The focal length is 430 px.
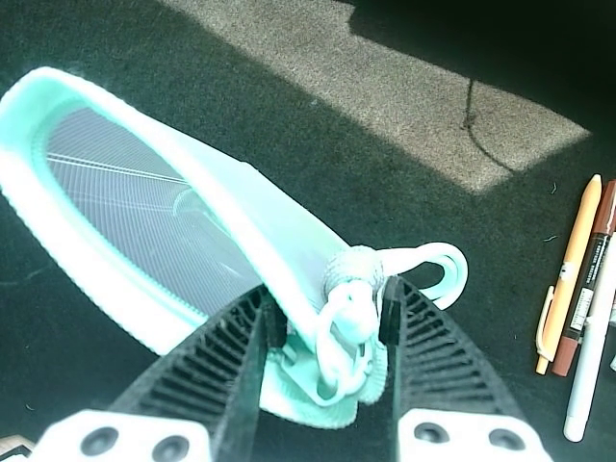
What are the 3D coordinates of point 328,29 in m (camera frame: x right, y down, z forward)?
(0.008, -0.152, 0.327)

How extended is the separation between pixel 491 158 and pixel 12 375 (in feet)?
1.239

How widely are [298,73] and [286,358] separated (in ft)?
0.835

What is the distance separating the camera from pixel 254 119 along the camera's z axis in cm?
32.5

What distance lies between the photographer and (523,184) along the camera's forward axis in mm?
309

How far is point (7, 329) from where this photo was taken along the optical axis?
31.3cm

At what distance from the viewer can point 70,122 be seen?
128 mm

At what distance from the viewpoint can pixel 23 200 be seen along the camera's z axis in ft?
0.393

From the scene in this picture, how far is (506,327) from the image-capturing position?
0.976 feet

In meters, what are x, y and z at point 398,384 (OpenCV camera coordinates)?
(0.017, 0.032, 0.090)

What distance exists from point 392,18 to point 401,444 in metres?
0.320

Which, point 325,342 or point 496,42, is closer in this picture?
point 325,342

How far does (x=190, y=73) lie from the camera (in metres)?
0.329

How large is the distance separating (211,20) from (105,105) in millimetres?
255

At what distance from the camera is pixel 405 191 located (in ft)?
1.035

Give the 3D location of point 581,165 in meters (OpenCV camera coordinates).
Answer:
(0.186, -0.047, 0.308)

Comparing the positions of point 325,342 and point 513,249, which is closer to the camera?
point 325,342

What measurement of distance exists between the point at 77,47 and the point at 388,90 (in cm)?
23.9

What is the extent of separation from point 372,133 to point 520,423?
267 millimetres

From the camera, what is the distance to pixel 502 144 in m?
0.312

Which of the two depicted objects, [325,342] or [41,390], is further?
[41,390]
